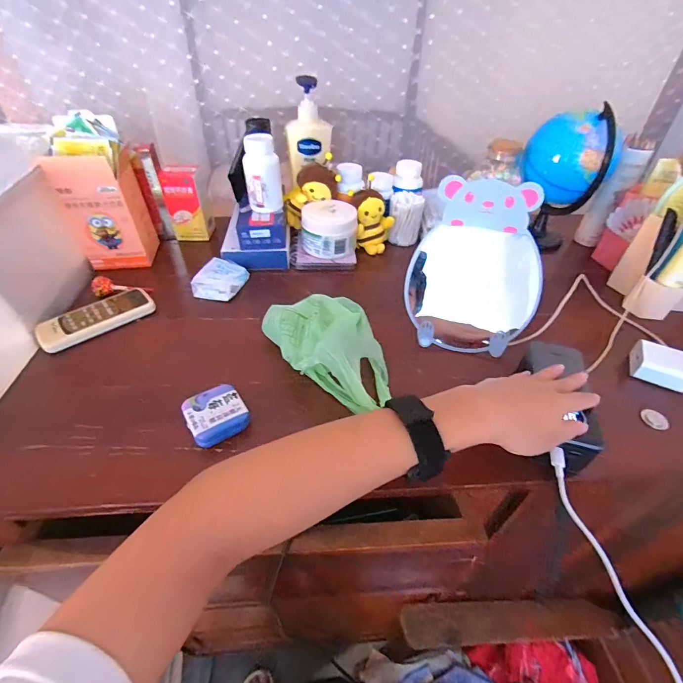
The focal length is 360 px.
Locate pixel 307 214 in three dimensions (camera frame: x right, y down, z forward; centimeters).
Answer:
(-5.3, -19.7, 56.5)

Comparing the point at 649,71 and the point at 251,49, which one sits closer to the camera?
the point at 251,49

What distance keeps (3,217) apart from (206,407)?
0.327 meters

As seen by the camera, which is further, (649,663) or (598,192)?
(649,663)

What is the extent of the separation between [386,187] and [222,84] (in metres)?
0.344

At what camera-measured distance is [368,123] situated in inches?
27.17

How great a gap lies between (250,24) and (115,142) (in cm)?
29.9

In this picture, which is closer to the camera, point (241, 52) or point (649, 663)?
point (241, 52)

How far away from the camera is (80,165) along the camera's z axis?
487 mm

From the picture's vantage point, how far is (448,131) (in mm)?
724

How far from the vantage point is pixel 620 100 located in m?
0.727

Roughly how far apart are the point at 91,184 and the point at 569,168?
0.700 m

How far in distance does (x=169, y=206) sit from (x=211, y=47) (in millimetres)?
272

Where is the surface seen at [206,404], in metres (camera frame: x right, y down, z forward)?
(-0.136, 0.064, 0.368)

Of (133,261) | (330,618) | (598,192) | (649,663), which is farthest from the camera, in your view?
(330,618)

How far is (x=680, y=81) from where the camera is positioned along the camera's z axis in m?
0.694

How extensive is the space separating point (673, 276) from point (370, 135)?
1.734 ft

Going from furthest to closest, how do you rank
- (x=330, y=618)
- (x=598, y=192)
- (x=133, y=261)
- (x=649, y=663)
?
(x=330, y=618), (x=649, y=663), (x=598, y=192), (x=133, y=261)

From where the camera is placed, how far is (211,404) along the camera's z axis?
36.9cm

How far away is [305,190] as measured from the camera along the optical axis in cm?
58.0

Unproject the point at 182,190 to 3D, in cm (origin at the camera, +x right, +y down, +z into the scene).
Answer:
(-26.0, -24.7, 59.6)

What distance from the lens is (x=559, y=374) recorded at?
36.0cm

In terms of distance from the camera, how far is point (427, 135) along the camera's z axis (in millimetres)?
713
